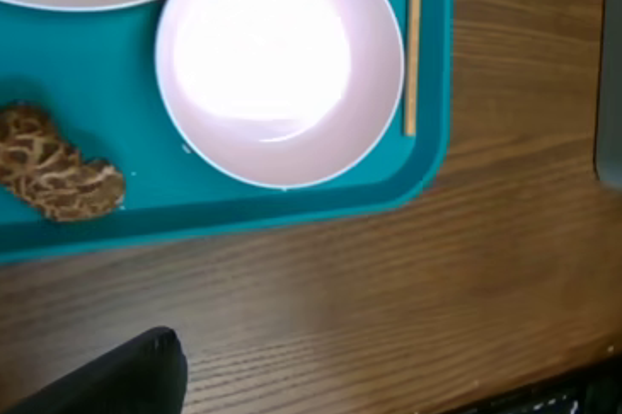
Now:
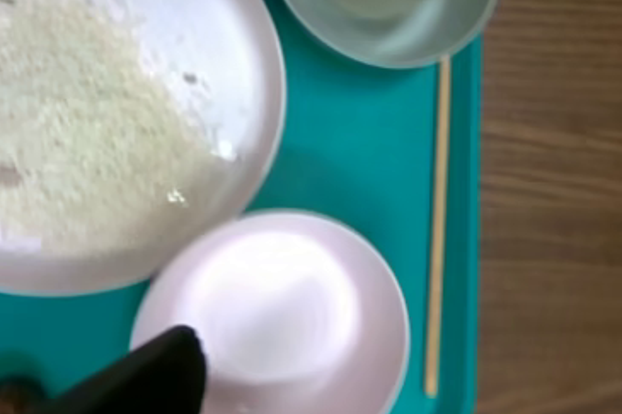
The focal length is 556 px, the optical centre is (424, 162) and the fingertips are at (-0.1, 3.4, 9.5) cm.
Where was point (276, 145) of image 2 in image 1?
out of view
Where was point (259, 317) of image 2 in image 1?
[265, 46]
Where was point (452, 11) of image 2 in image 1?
out of view
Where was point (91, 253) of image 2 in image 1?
out of view
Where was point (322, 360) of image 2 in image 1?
[323, 91]
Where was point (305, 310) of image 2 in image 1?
[306, 41]
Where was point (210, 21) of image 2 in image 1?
out of view
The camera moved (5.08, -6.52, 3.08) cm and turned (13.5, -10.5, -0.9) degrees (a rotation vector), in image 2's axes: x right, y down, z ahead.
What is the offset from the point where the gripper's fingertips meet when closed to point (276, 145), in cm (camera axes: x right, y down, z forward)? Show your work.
Match in image 1: out of view, so can't triangulate
Estimated depth ~ 27.4 cm
Right of the camera = (x - centre x) * depth / focal length = (276 - 424) * 27.4 / 556 = -7.3 cm
Down from the camera = (y - centre y) * depth / focal length = (145 - 162) * 27.4 / 556 = -0.8 cm
From the fingertips = (right, down, depth) - fingertips = (-7.3, -0.8, 27.4) - (-0.1, 3.4, 9.5) = (-7.2, -4.2, 17.9) cm
Between the fingers? no
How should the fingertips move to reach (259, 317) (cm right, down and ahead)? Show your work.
Match in image 1: (265, 46)
Lens distortion: small
With the camera's turn undone = (265, 46) rotated by (-13.5, 10.5, 0.9) degrees = (374, 179)
Disparity in y = 179 - 317 = -138 px
Pixels from centre = 179 - 162 = 17 px
Depth = (focal length * move down - pixels from centre * move ahead) / disparity = (556 * (-6.52) - 17 * 3.08) / (-138) = (-3625.12 - 52.36) / (-138) = -3677.48 / (-138) = 26.6 cm
Right of the camera = (x - centre x) * depth / focal length = (259 - 424) * 26.6 / 556 = -7.9 cm
Down from the camera = (y - centre y) * depth / focal length = (317 - 162) * 26.6 / 556 = 7.4 cm
From the fingertips = (right, down, depth) - fingertips = (-7.9, 7.4, 26.6) - (-0.1, 3.4, 9.5) = (-7.8, 4.0, 17.1) cm
Between the fingers? no
